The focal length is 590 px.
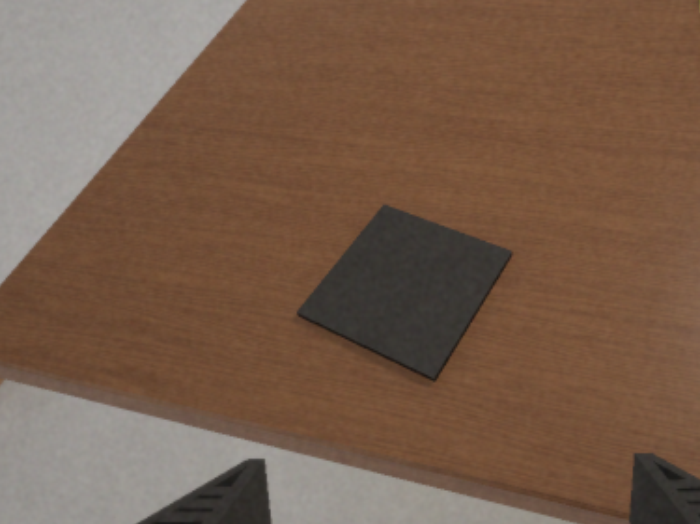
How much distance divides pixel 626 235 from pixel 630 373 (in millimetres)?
83

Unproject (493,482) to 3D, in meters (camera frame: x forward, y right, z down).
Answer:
(0.242, 0.061, 0.093)

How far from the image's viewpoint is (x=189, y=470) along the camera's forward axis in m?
1.311

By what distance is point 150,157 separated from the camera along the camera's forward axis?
0.433 metres

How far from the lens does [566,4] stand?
0.445 meters

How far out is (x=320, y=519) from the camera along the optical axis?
3.857ft

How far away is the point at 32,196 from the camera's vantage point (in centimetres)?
201.8

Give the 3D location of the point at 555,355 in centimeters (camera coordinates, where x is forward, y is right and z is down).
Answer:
(26.9, 9.8, 4.5)

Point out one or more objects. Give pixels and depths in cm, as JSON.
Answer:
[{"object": "tile", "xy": [407, 289], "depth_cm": 30.8}]

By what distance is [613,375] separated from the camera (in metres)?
0.255

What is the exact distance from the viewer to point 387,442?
0.264m

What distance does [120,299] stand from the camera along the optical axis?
35.6 cm
